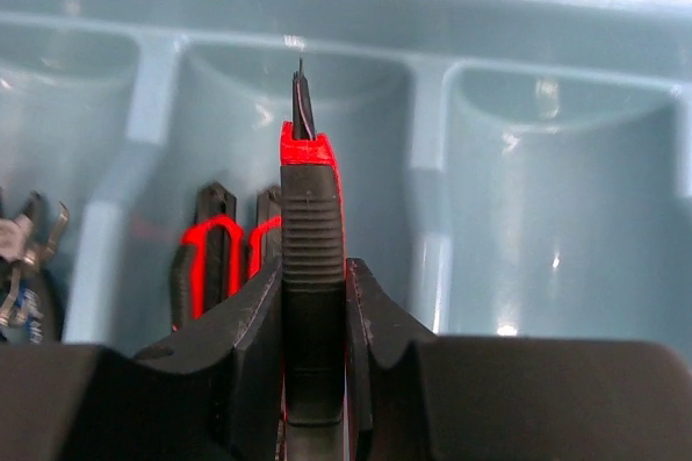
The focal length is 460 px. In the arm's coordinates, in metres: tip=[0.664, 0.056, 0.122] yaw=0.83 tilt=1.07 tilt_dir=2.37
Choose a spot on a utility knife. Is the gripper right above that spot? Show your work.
Utility knife: at (312, 210)
Going straight down, the gripper lands at: (315, 268)
Offset right in the image ≈ -0.002 m
Offset up in the image ≈ 0.013 m
Image right, in the arm's axes = (cos(yaw), sin(yaw)) = (cos(0.83), sin(0.83)) = (0.675, 0.738)
Image up, in the arm's axes = (-sin(yaw), cos(yaw)) = (-0.738, 0.675)
Move = offset right × image right + offset up × image up = -0.002 × (0.675, 0.738) + 0.013 × (-0.738, 0.675) = (-0.011, 0.007) m
New position = tip + move = (0.664, 0.056) + (-0.011, 0.007) = (0.653, 0.063) m
Distance to move = √((-0.011)² + 0.007²) = 0.013 m
Lined up (within 0.02 m)? 0.013 < 0.02, so yes
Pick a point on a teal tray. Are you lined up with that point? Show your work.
Teal tray: at (430, 117)
Going straight down, the gripper lands at: (315, 268)
Offset right in the image ≈ 0.048 m
Offset up in the image ≈ 0.066 m
Image right, in the arm's axes = (cos(yaw), sin(yaw)) = (cos(0.83), sin(0.83)) = (0.675, 0.738)
Image up, in the arm's axes = (-sin(yaw), cos(yaw)) = (-0.738, 0.675)
Move = offset right × image right + offset up × image up = 0.048 × (0.675, 0.738) + 0.066 × (-0.738, 0.675) = (-0.016, 0.080) m
New position = tip + move = (0.664, 0.056) + (-0.016, 0.080) = (0.648, 0.136) m
Distance to move = √((-0.016)² + 0.080²) = 0.082 m
Lined up (within 0.02 m)? 0.082 ≥ 0.02, so no
